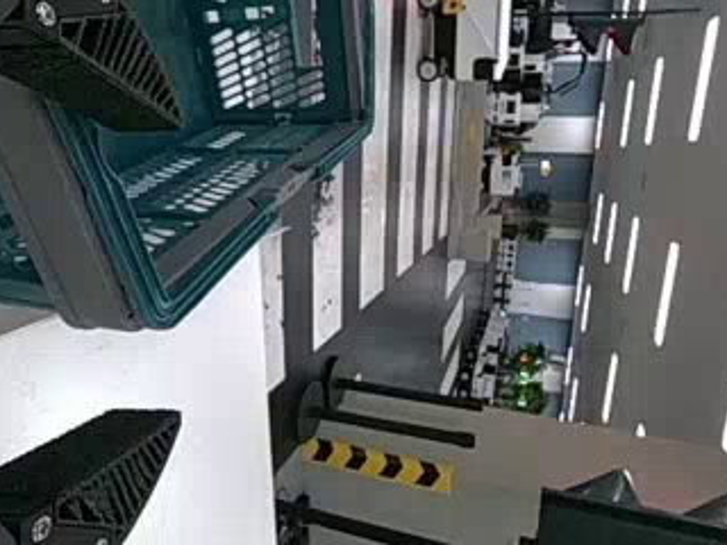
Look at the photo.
distance camera the basket at (128,250)
19 centimeters
From the viewpoint of this shot, is the spot at (650,107) under 400 centimeters away? Write 1 for yes and 0 for no.
0
Measure how much further back the spot at (464,112) is relative to the spot at (441,437).
420 centimeters
